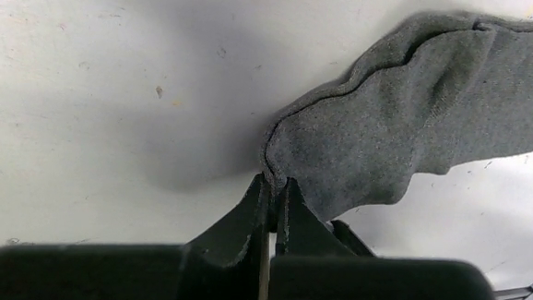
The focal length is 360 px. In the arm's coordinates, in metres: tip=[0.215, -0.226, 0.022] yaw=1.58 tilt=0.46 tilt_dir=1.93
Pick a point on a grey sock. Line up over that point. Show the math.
Grey sock: at (454, 90)
Where the gripper would land: (271, 169)
Error right in the picture ≈ 0.084 m
Error up in the picture ≈ 0.024 m
Picture right, in the arm's axes = (cos(yaw), sin(yaw)) = (cos(1.58), sin(1.58)) = (-0.009, 1.000)
Picture up, in the arm's axes = (-sin(yaw), cos(yaw)) = (-1.000, -0.009)
Move = error right × picture right + error up × picture up = 0.084 × (-0.009, 1.000) + 0.024 × (-1.000, -0.009) = (-0.025, 0.084) m
New position = tip + move = (0.215, -0.226) + (-0.025, 0.084) = (0.190, -0.142) m
Distance to move = √((-0.025)² + 0.084²) = 0.088 m
Lined up before moving (within 0.02 m)? 0.088 ≥ 0.02, so no
